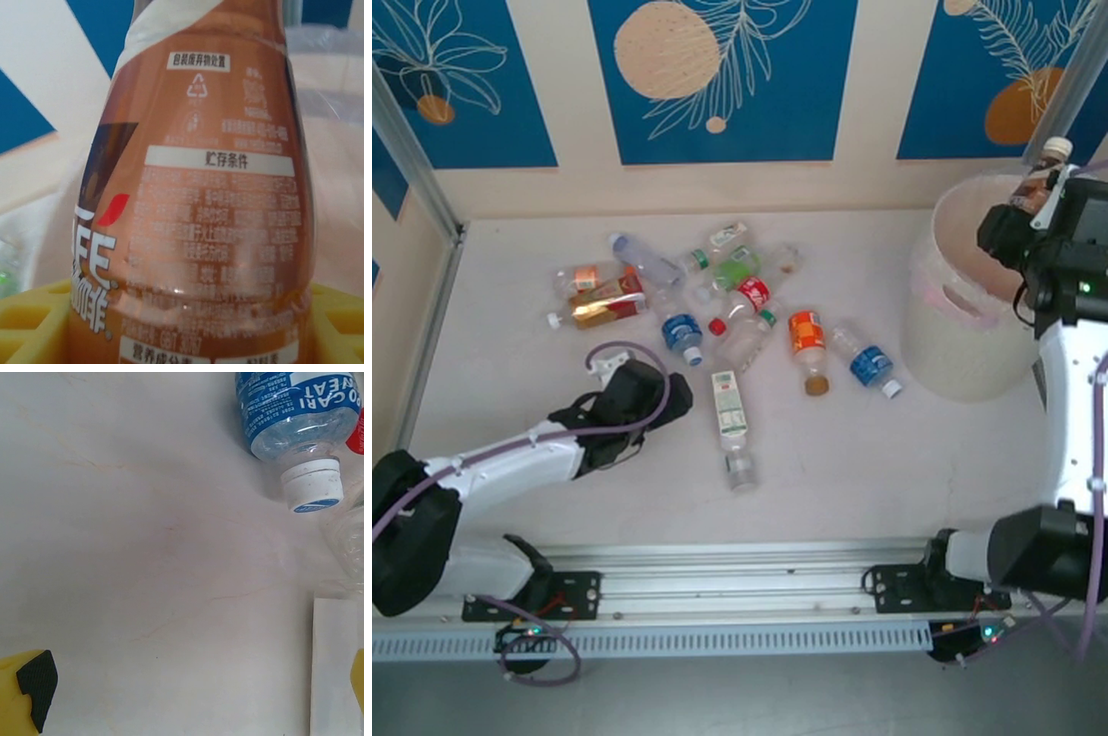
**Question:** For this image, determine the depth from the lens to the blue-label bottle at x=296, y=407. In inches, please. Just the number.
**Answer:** 5.8

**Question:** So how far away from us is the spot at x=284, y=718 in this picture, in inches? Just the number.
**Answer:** 6.5

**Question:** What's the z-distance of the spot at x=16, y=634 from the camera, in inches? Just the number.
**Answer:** 5.1

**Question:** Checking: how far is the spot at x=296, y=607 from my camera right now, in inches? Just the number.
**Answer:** 7.2

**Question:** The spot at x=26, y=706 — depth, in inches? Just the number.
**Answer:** 3.3

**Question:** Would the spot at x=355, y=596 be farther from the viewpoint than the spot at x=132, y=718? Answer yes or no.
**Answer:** yes

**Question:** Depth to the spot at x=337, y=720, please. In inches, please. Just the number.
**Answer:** 6.9

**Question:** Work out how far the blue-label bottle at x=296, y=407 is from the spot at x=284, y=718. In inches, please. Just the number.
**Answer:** 6.7

